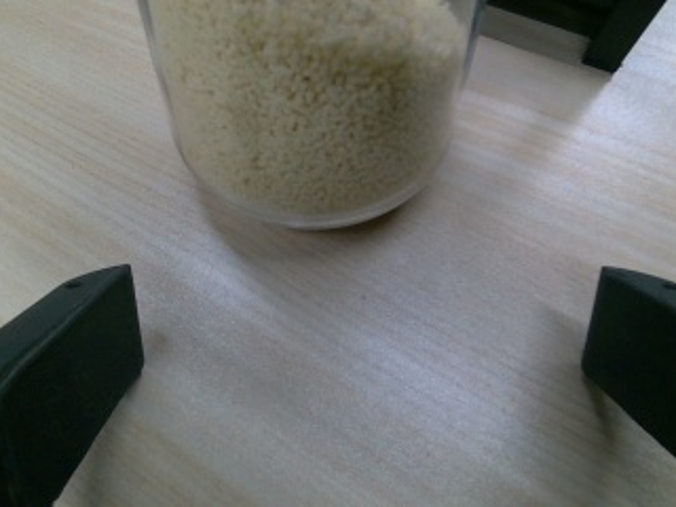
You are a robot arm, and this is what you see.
**Question:** Could you estimate how far the surface at <136, 404> is from the camera? Reply in plain English.
**Answer:** It's roughly 10cm from the lens.

**Question:** Distance of the surface at <379, 429> from the lens? Reply in plain English.
**Answer:** Its depth is about 10cm.

**Question:** Please determine how far apart the surface at <362, 309> and the surface at <480, 195> are. Reply in plain English.
**Answer:** Approximately 5cm.

**Question:** Straight-line distance, the surface at <569, 330> to the surface at <136, 404>? Reply in plain English.
**Answer:** roughly 11cm

**Question:** Find the distance between the surface at <558, 290> and the surface at <77, 339>. Reply in plain English.
**Answer:** Approximately 11cm.

**Question:** Between the surface at <569, 330> and the surface at <77, 339>, which is nearer the lens? Reply in plain English.
**Answer:** the surface at <77, 339>

